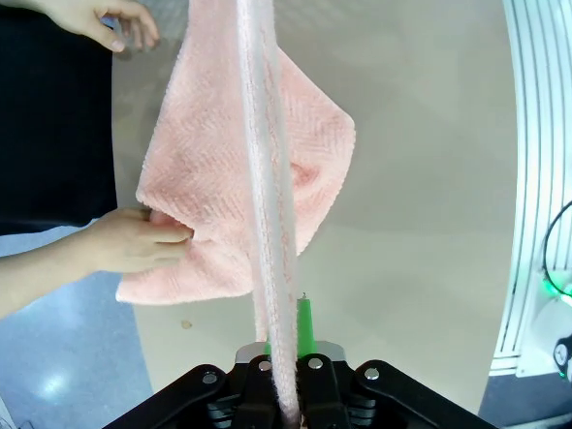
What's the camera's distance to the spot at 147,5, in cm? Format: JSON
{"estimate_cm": 46}
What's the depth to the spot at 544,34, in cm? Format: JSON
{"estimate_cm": 47}
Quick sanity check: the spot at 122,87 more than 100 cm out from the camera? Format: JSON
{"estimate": false}
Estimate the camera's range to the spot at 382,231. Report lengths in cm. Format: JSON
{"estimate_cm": 46}
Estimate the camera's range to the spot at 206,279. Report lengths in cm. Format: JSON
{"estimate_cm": 47}
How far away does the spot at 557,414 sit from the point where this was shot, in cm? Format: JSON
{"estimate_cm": 135}
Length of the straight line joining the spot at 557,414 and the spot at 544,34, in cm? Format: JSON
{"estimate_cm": 207}
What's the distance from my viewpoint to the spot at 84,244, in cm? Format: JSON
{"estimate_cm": 38}
